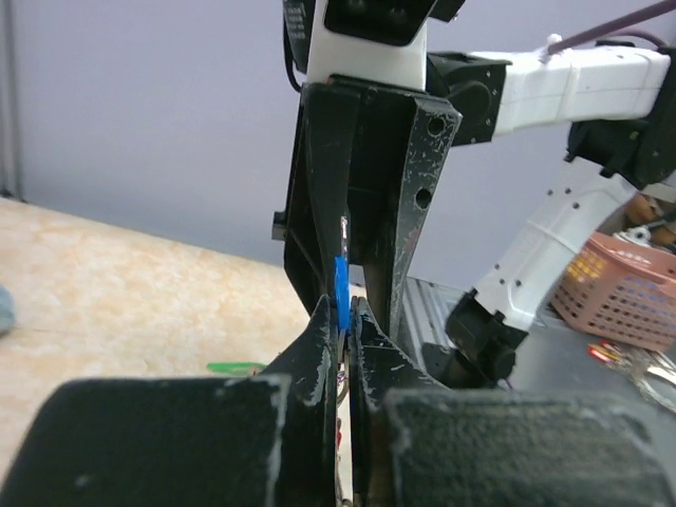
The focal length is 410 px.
real distance point column 125, row 317 to point column 421, row 37 (millimetres) = 487
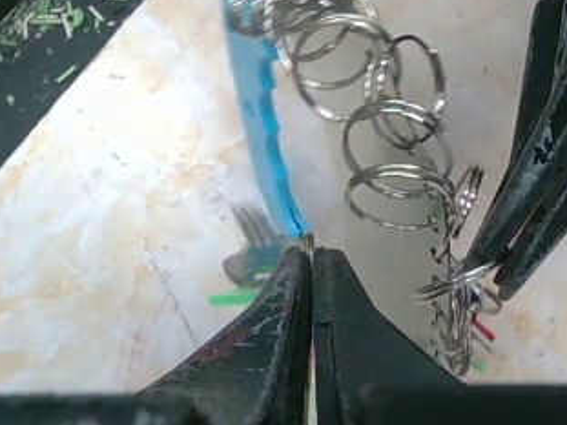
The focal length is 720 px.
real distance point column 155, row 203 to point column 463, row 124 (millimetres) = 134
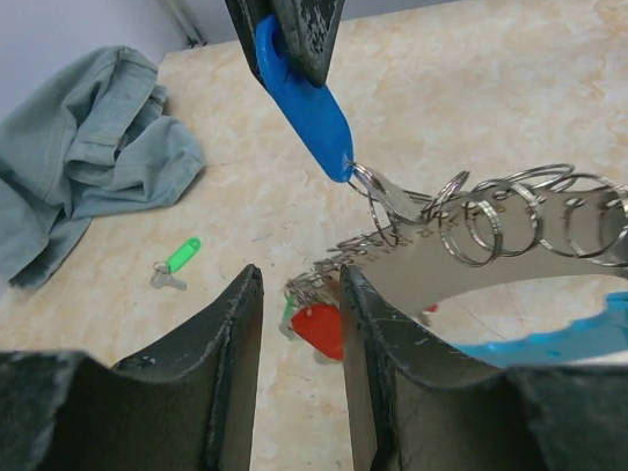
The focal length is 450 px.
real distance point column 212, row 4 to point column 488, row 321 (millimetres) = 722
